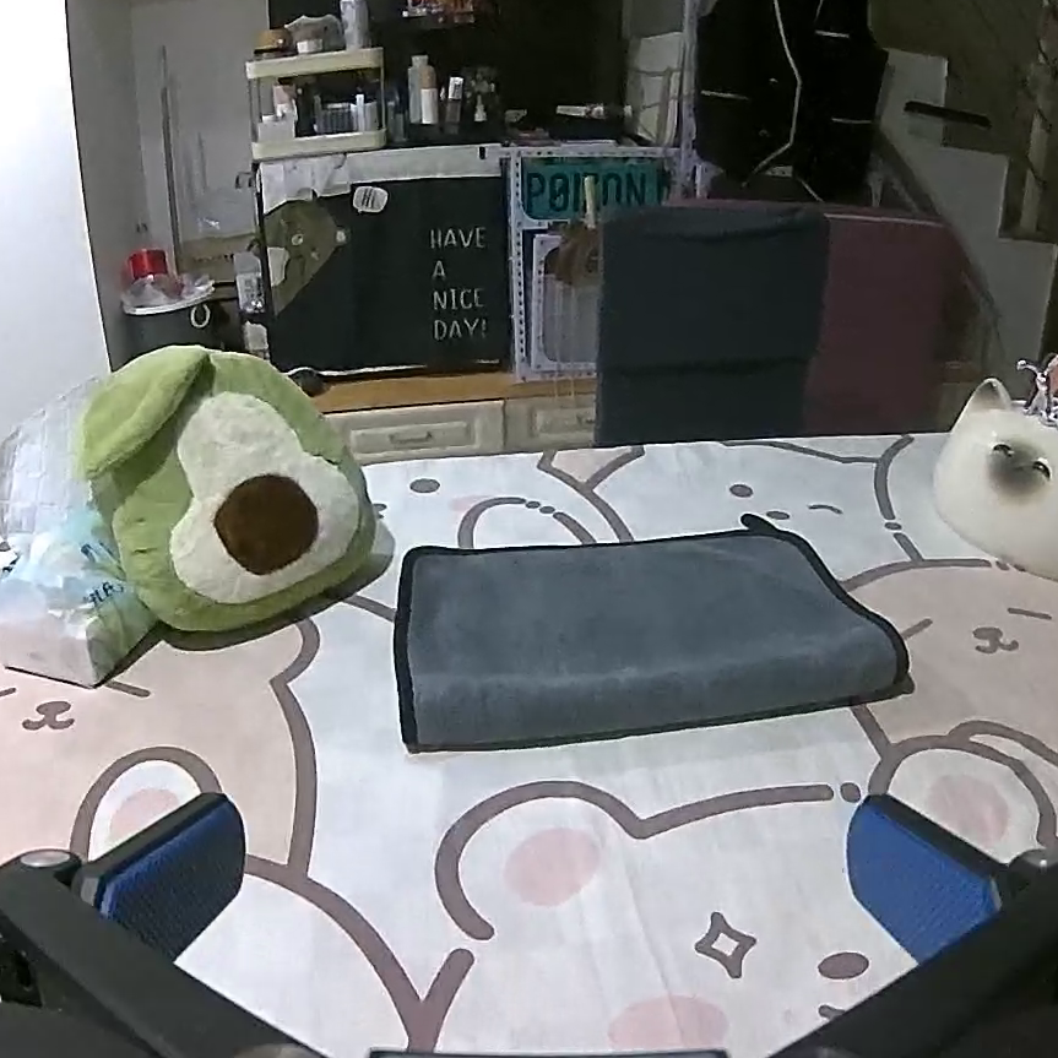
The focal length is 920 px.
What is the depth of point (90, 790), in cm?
45.4
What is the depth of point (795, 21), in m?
1.78
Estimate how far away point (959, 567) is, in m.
0.65
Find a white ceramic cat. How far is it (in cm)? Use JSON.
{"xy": [1035, 494], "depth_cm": 61.2}
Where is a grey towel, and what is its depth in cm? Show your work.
Position in the image: (517, 644)
Endpoints: (395, 654), (862, 609)
Apparent span = sqrt((862 - 395)^2 + (654 - 609)^2) = 469 px
Actual span: about 29.4 cm
Distance = focal length * actual span / apparent span = 920 * 29.4 / 469 = 57.7 cm
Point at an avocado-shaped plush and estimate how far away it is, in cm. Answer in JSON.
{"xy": [231, 494], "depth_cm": 54.6}
